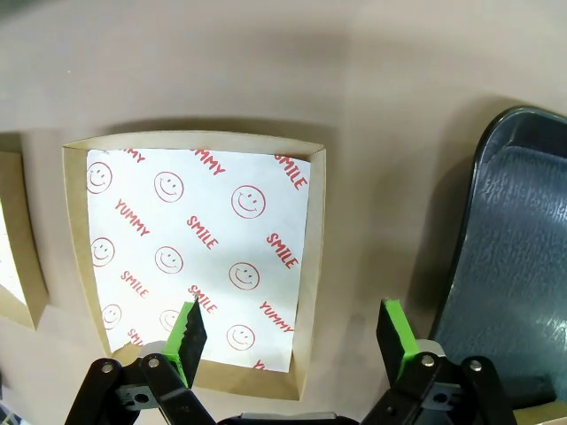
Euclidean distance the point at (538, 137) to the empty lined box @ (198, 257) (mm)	192
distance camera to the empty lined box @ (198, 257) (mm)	173
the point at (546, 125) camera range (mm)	112
